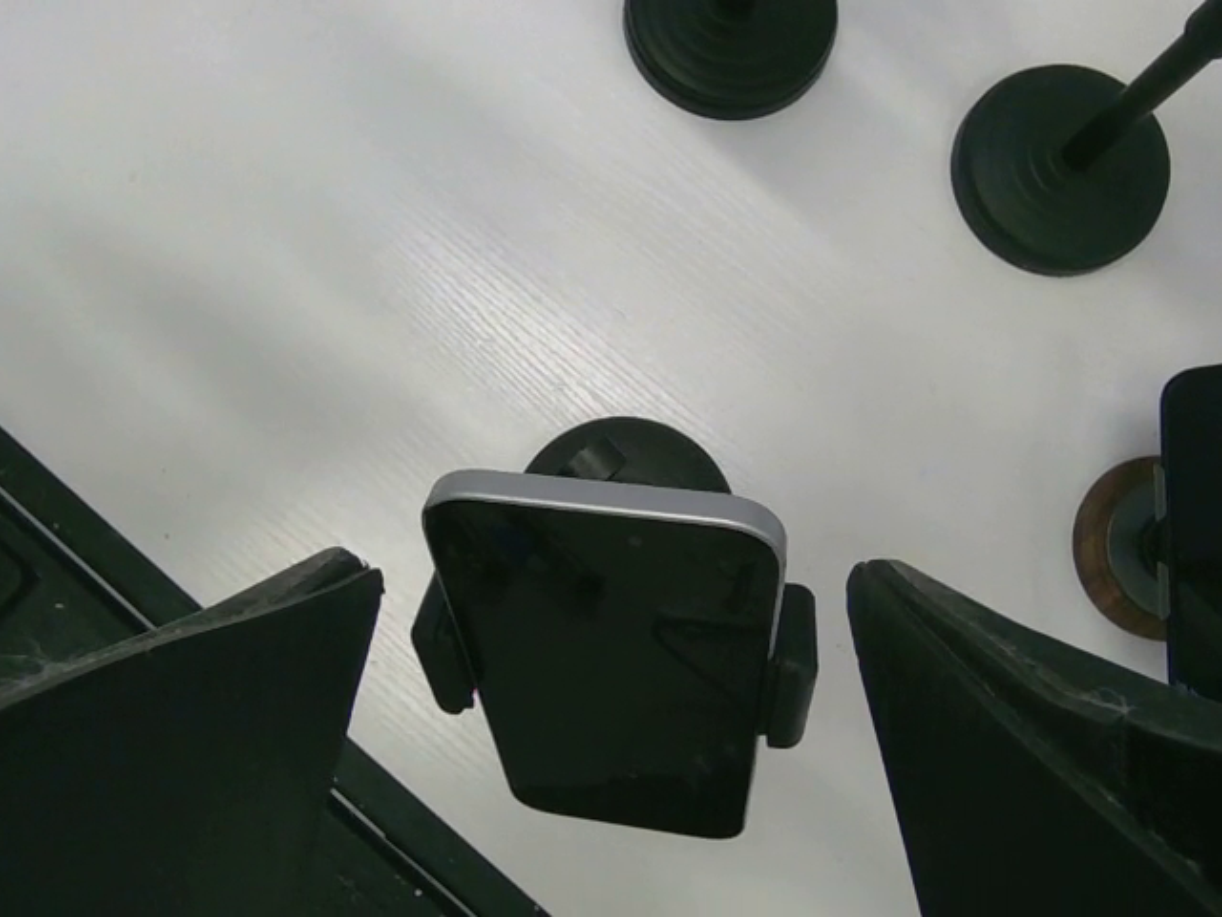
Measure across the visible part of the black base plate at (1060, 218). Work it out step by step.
Physical size: about 10.9 cm
Edge pixels: (986, 94), (1132, 247)
Size in pixels = sqrt((1132 - 986)^2 + (247 - 94)^2) = 211 px
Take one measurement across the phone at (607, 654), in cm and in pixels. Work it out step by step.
Physical size: about 6.8 cm
Edge pixels: (461, 640), (765, 670)
Size in pixels = sqrt((765 - 461)^2 + (670 - 640)^2) = 305 px
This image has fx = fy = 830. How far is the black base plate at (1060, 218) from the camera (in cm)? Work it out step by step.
Distance from the camera = focal length * physical size / size in pixels = 830 * 10.9 / 211 = 42.9 cm
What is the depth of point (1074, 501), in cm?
42.1
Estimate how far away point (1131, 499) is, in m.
0.412
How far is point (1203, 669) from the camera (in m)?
0.340
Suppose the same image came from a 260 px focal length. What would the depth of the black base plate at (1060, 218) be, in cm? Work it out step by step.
Distance from the camera = focal length * physical size / size in pixels = 260 * 10.9 / 211 = 13.4 cm
